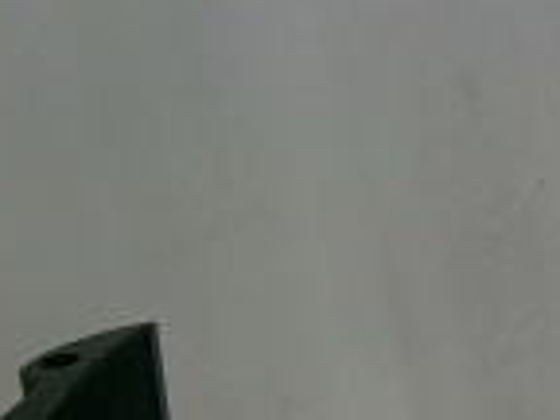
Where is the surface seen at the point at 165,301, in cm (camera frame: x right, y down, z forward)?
(-2.8, 2.4, 22.7)

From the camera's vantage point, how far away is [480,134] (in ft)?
0.70

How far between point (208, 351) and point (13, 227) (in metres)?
0.06

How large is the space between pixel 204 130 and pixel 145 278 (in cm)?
4.1

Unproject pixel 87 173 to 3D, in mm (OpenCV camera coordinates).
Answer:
(-47, -9, 232)

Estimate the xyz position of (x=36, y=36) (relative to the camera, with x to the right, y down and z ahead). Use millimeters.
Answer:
(-59, -42, 236)

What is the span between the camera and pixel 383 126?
0.22 metres

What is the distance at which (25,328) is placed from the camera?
0.23 meters

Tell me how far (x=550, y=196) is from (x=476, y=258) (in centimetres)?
2.5

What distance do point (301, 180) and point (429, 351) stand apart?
5.5 centimetres

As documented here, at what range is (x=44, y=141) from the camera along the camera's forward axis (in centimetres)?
23.4

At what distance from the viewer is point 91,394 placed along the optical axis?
0.09m

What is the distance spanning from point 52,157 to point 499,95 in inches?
4.52

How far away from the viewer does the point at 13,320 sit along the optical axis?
0.23 meters

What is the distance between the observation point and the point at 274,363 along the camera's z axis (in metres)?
0.22

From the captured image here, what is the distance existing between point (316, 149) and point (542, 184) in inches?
2.31

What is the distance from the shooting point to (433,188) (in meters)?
0.22

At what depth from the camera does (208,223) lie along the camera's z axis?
0.741 feet
